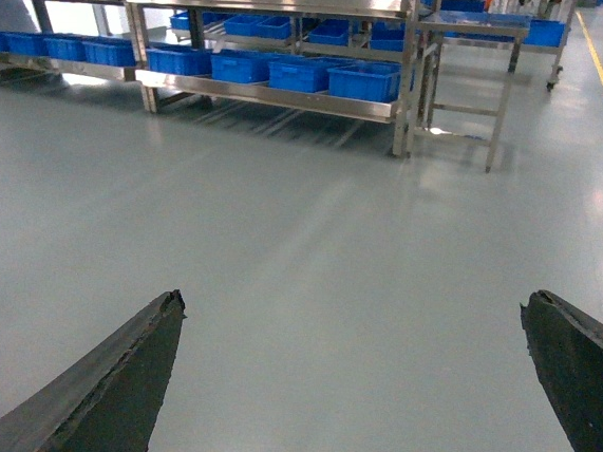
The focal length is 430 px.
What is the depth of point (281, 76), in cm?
258.2
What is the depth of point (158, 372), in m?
0.087
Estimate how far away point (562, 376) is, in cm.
8.5
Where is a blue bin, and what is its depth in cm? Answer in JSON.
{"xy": [161, 60], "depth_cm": 282.8}
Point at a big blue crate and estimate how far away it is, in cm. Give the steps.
Location: (372, 77)
Endpoints: (329, 79), (399, 83)
Size in pixels = √((399 - 329)² + (83 - 79)²) = 70 px
Physical size ≈ 40.0 cm
Depth = focal length × physical size / size in pixels = 430 × 40.0 / 70 = 245.7 cm
